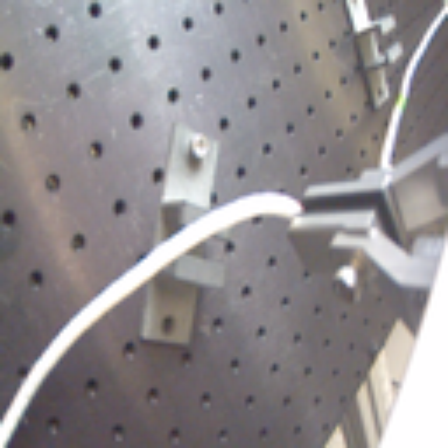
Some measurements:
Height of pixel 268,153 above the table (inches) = 0
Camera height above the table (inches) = 7
